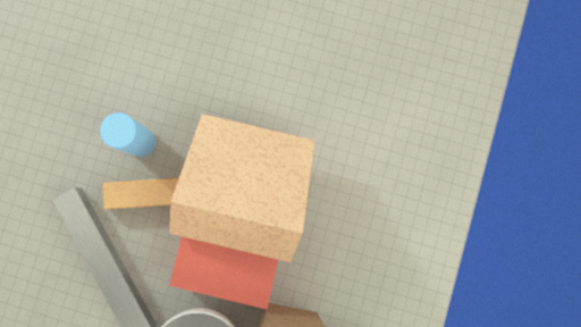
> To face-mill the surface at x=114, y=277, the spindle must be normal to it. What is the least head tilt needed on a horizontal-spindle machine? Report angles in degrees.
around 89 degrees
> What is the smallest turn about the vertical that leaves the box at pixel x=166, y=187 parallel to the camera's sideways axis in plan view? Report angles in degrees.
around 4 degrees
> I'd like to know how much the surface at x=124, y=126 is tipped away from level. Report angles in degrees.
around 0 degrees
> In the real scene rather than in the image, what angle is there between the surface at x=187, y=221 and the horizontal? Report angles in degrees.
around 53 degrees
